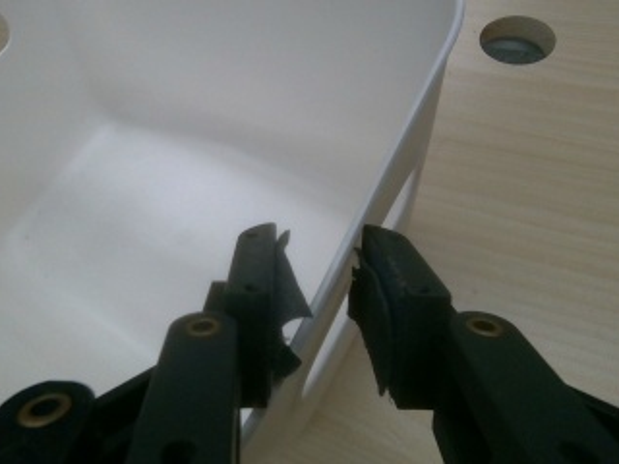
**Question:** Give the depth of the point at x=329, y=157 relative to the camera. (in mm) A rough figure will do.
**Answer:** ~258 mm

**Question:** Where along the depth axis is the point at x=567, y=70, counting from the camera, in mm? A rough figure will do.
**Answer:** ~290 mm

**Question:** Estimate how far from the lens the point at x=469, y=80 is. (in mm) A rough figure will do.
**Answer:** ~296 mm

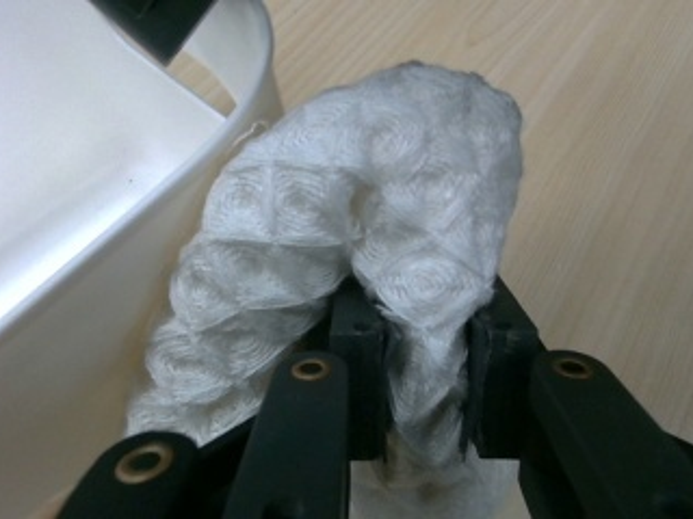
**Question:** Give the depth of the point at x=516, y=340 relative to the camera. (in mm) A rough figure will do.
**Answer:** ~75 mm

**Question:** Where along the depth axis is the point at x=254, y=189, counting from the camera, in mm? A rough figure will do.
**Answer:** ~86 mm

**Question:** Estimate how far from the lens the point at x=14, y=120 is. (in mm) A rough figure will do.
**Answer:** ~243 mm

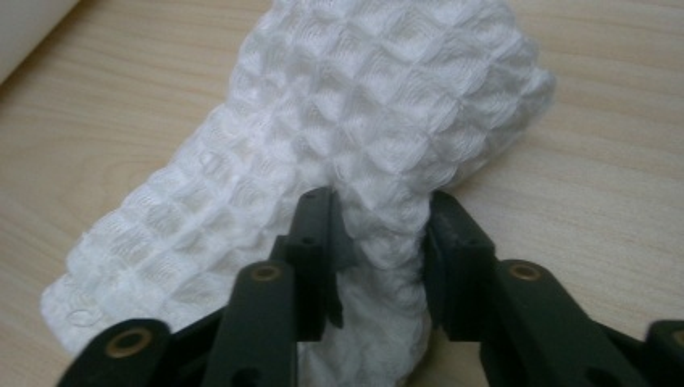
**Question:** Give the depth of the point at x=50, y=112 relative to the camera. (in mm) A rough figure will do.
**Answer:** ~171 mm

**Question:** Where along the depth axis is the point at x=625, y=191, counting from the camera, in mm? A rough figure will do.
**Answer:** ~114 mm

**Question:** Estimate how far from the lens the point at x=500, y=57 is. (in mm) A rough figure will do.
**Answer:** ~84 mm

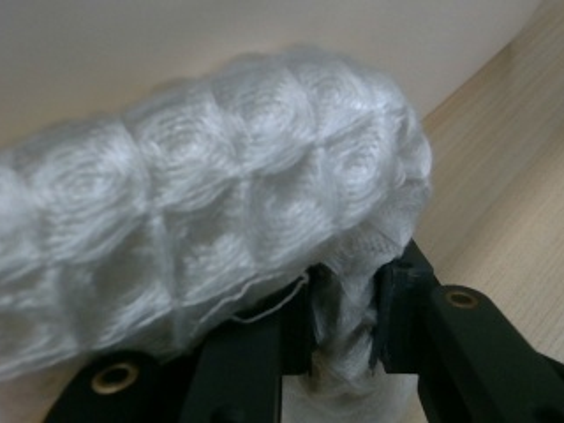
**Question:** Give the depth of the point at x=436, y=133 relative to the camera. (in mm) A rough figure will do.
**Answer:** ~169 mm

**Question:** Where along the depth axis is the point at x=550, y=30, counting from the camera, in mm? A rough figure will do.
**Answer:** ~178 mm

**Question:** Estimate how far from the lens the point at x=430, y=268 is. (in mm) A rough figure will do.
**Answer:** ~78 mm

